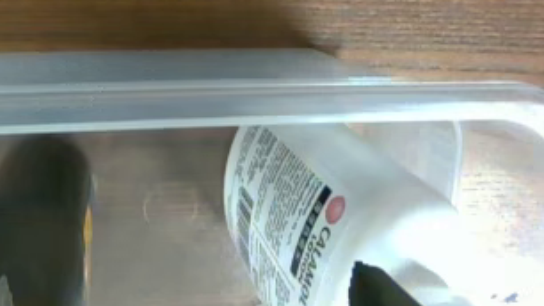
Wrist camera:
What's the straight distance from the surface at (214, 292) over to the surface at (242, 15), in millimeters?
110 millimeters

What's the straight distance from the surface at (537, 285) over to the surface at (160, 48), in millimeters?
193 millimeters

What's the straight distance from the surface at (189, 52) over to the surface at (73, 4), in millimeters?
43 millimeters

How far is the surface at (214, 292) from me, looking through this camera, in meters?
0.236 meters

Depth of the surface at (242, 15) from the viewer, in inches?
7.9 inches

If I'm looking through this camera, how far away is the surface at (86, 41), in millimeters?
187 millimeters

